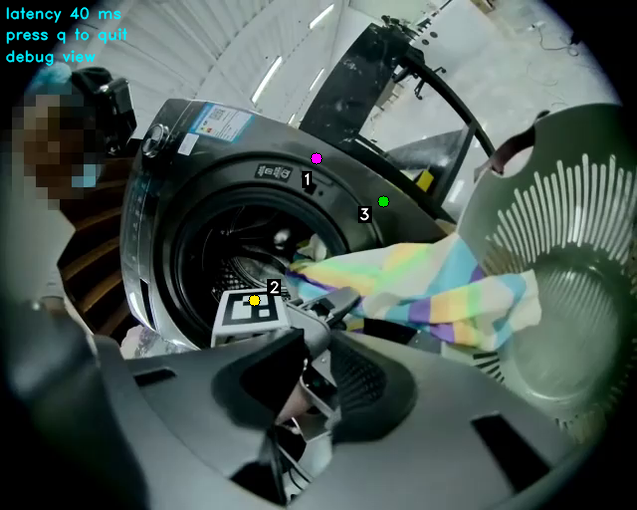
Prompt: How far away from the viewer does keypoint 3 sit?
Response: 26.1 centimetres

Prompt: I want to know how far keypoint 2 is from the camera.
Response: 14.4 centimetres

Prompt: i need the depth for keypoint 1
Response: 21.8 centimetres

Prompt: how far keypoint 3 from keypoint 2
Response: 26.5 centimetres

